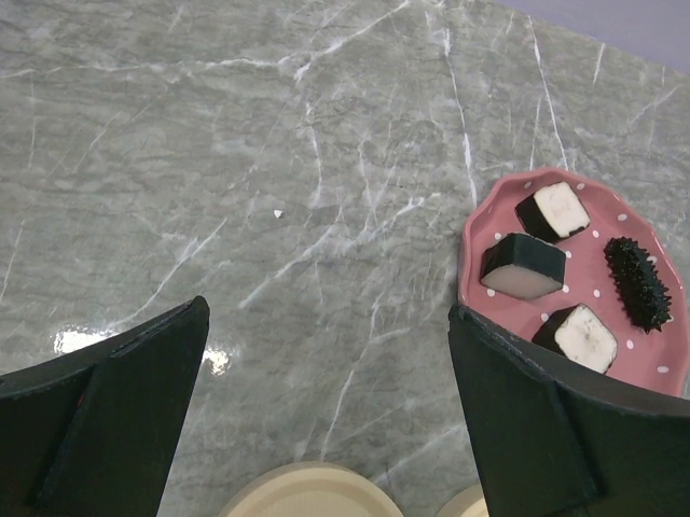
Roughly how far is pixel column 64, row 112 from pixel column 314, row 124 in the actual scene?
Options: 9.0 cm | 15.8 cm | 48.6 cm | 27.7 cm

15.8 cm

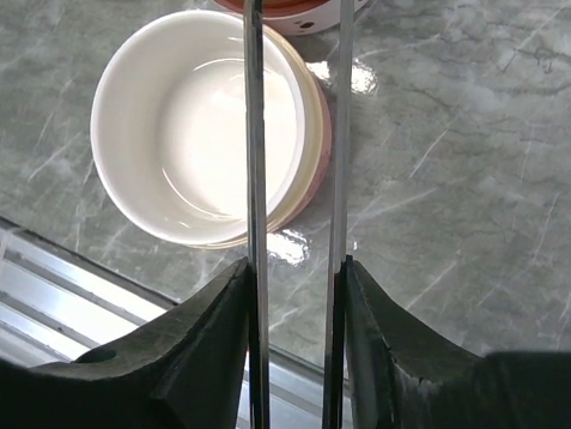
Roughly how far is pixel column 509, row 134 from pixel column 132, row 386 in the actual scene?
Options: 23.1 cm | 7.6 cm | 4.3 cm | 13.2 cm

23.1 cm

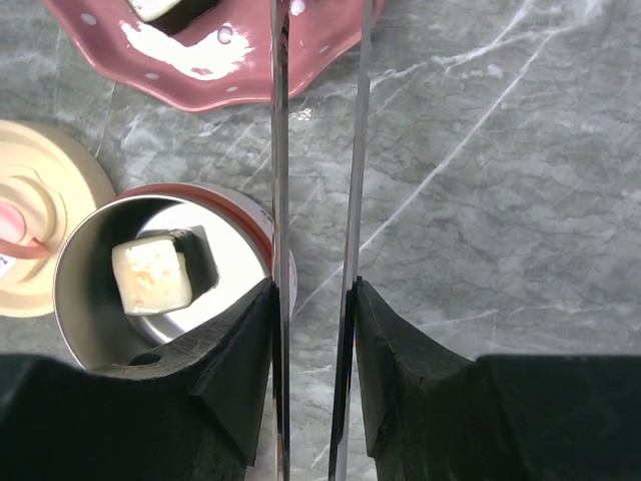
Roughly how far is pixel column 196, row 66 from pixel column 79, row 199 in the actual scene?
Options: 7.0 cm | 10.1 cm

10.1 cm

